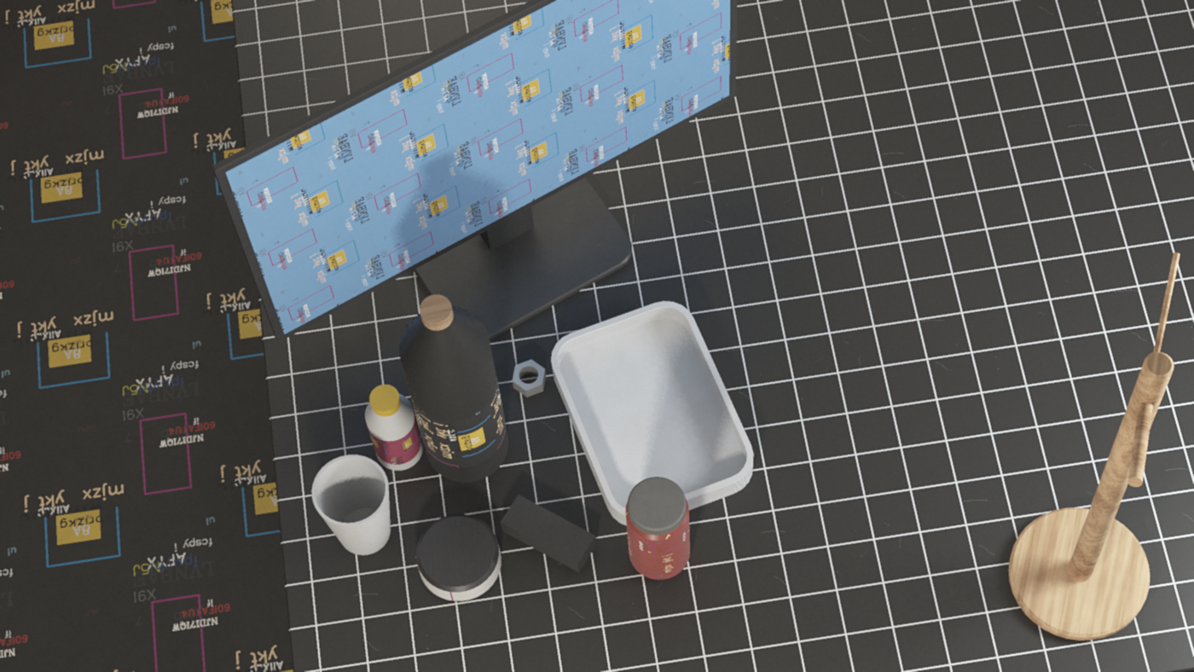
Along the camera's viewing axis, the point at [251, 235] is 2.27 m out.
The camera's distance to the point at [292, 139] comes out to 2.17 m.
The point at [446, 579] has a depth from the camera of 2.37 m.
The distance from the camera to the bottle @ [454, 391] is 2.26 m.
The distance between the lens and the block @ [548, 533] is 2.40 m.
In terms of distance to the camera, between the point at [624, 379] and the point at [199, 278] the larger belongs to the point at [199, 278].
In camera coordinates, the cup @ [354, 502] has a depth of 2.43 m.
